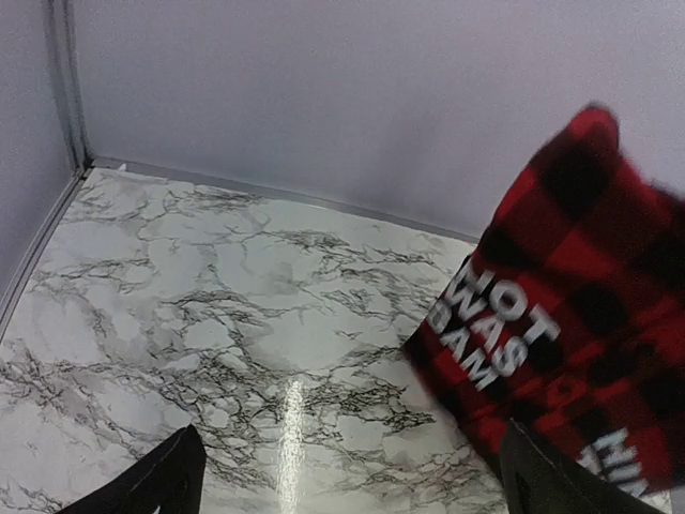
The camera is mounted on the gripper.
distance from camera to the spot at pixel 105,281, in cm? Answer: roughly 38.3 centimetres
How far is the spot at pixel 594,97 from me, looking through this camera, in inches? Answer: roughly 16.2 inches
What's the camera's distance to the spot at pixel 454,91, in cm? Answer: roughly 43.3 centimetres
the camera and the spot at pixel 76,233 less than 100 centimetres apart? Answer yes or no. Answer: yes
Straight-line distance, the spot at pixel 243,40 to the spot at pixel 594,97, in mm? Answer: roughly 497 millimetres
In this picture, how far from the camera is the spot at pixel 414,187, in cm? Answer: roughly 57.2 centimetres
